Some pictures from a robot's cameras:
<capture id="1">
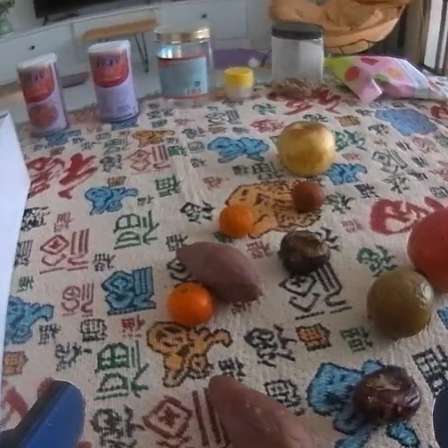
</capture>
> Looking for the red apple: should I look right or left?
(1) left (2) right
(2) right
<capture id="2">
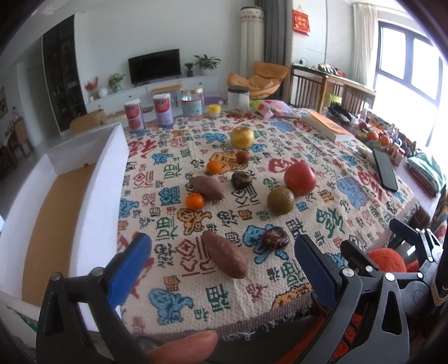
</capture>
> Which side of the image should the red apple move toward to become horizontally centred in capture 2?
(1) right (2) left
(2) left
